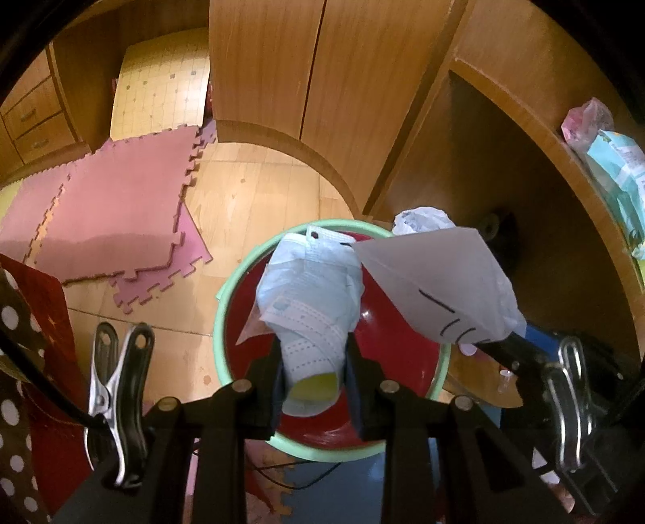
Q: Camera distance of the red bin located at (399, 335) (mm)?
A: 288 millimetres
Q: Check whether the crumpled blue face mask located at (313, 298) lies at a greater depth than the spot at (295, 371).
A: yep
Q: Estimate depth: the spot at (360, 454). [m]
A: 0.156 metres
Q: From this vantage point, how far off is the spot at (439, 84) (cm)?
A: 20.4 centimetres
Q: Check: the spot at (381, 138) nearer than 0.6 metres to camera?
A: yep
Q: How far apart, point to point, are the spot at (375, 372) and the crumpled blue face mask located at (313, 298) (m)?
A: 0.048 metres
